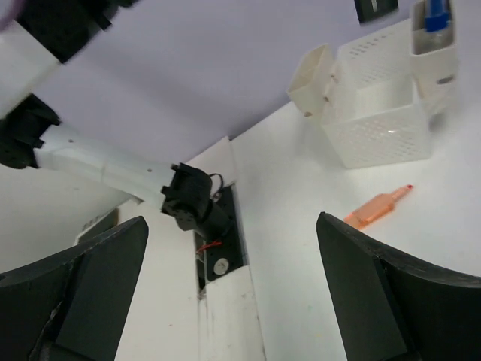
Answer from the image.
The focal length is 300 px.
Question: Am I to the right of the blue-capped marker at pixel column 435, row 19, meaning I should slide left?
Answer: No.

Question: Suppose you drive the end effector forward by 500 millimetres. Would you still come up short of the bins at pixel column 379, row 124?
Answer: No.

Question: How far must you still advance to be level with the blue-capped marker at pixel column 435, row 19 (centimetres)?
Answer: 27.5

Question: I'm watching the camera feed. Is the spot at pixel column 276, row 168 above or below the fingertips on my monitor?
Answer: Above.

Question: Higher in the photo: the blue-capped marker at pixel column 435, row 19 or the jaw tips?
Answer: The blue-capped marker at pixel column 435, row 19.

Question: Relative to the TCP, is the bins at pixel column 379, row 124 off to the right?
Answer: Yes.

